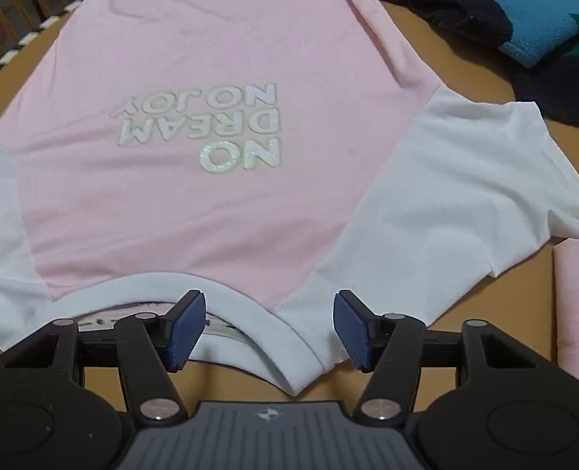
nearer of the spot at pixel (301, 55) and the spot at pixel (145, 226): The spot at pixel (145, 226).
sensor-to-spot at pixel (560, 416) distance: 5 cm.
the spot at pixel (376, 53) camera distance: 31 cm.
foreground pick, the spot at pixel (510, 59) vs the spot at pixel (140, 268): The spot at pixel (140, 268).
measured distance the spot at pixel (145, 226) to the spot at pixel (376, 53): 25 cm.
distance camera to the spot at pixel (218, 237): 23 cm.
